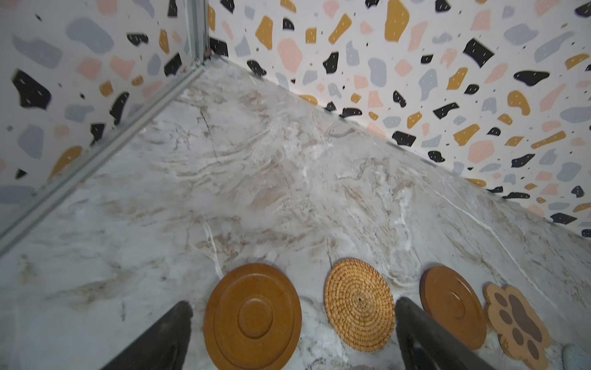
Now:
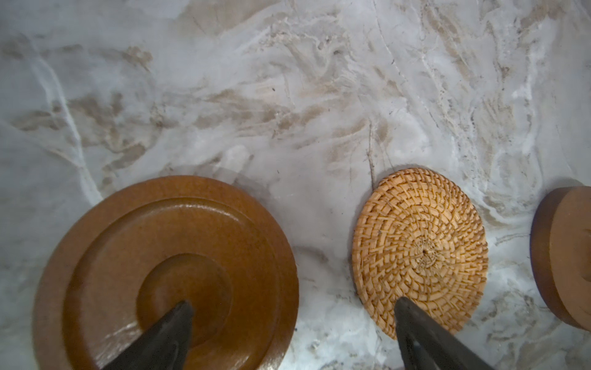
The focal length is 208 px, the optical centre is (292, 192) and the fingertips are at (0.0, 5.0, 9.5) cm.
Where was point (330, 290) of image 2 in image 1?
[315, 318]
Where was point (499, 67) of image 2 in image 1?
[385, 210]
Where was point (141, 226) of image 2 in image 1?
[239, 283]
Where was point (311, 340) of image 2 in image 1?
[308, 344]
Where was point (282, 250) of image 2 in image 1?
[294, 294]
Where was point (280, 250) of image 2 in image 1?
[293, 294]
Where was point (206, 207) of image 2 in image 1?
[263, 276]
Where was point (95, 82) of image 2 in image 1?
[222, 229]
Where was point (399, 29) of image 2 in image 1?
[336, 199]
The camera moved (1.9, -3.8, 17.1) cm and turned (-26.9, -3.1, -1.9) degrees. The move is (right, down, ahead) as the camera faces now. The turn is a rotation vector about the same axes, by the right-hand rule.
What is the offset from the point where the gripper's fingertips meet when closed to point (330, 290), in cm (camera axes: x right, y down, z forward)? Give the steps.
Match in image 1: (315, 318)
Lens distortion: small, but non-square pixels can throw off triangulation
Depth ~ 12.2 cm
Right of the camera ~ 2.2 cm
Down from the camera ~ 5.4 cm
Offset = (right, down, depth) - fingertips = (2.2, 5.4, 12.2) - (0.0, 5.0, 9.5) = (2.2, 0.4, 2.7) cm
Between the fingers? no
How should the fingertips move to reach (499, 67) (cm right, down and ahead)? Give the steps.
Match in image 1: (385, 210)
Lens distortion: small
Corrected for the turn = (385, 210) rotated by (26.9, 3.1, 1.9) degrees = (407, 111)
Parallax in x = 407 - 499 = -92 px
Pixels from centre = 407 - 292 = 115 px
Depth = (focal length * move right - pixels from centre * move ahead) / parallax = (208 * 1.9 - 115 * 17.1) / (-92) = (395.2 - 1966.5) / (-92) = -1571.3 / (-92) = 17.1 cm
Right of the camera ~ 17.1 cm
Down from the camera ~ -9.6 cm
Offset = (right, down, depth) - fingertips = (17.1, -9.6, 17.1) - (0.0, 5.0, 9.5) = (17.1, -14.6, 7.6) cm
Between the fingers? no
